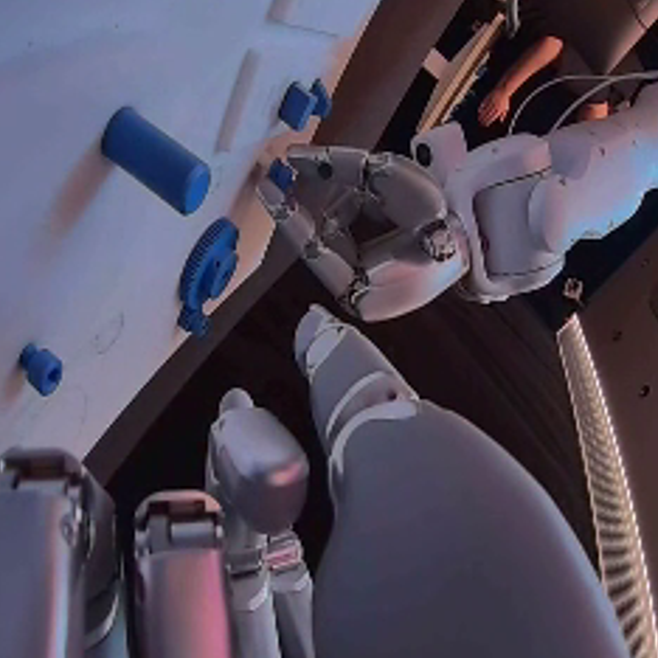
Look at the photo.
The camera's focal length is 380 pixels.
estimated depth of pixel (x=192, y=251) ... 25.9 centimeters
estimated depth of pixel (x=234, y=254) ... 29.2 centimeters
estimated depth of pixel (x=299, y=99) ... 24.5 centimeters
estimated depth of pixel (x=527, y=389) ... 169.8 centimeters
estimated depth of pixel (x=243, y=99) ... 20.3 centimeters
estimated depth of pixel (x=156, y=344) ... 27.7 centimeters
